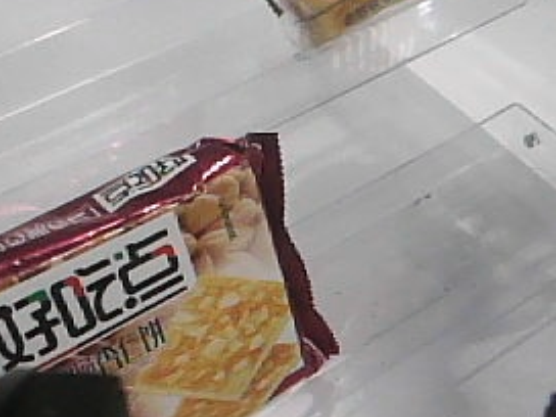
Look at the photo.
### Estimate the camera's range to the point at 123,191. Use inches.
It's 14.6 in away.

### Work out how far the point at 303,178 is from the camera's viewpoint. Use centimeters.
Around 54.6 cm.

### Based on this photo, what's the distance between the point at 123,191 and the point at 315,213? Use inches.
approx 6.9 in

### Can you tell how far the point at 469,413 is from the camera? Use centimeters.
About 44.0 cm from the camera.

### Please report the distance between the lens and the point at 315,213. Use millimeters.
It's about 528 mm away.

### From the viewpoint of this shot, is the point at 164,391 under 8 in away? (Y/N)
N

